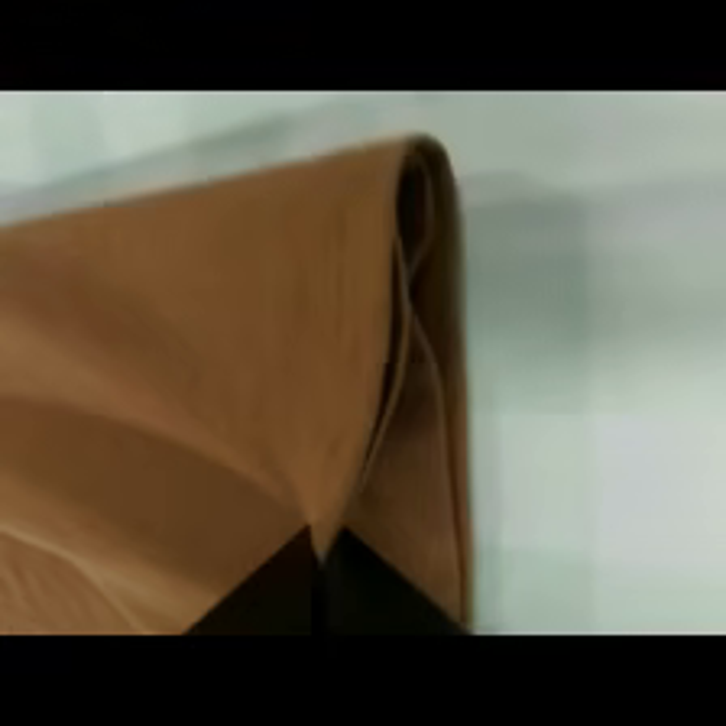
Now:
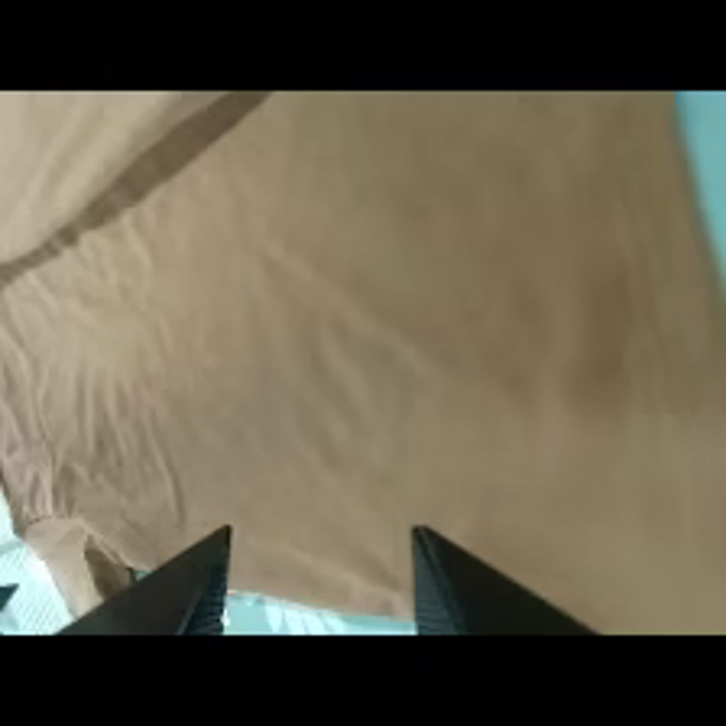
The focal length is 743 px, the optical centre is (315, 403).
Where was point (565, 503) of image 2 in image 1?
out of view
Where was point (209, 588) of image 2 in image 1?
on the gripper
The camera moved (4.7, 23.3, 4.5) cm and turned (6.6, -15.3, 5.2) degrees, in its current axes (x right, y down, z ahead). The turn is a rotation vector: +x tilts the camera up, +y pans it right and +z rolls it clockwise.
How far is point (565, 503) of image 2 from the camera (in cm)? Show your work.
In image 1: out of view, so can't triangulate
Estimated depth ≈ 22.6 cm
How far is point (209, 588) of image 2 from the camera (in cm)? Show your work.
In image 1: it moves with the camera, so can't triangulate
Estimated depth ≈ 16.5 cm
